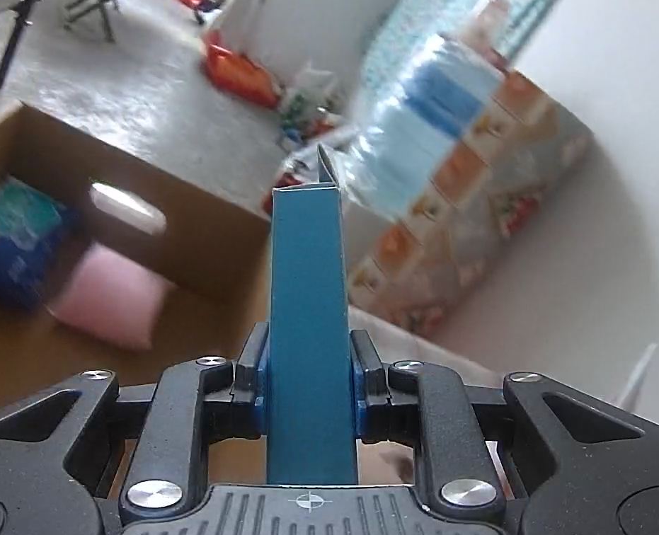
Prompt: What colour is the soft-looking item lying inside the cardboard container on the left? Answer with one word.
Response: Pink

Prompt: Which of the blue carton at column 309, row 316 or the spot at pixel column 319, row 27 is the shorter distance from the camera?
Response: the blue carton at column 309, row 316

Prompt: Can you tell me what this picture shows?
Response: My gripper is holding up a narrow box in a cluttered room, with an open cardboard box to the left and a pale wall to the right.

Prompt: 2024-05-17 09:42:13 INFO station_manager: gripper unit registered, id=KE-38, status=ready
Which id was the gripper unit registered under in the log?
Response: The gripper unit was registered under the id KE-38.

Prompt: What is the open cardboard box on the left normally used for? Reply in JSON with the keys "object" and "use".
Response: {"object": "cardboard box", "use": "storing or carrying things"}

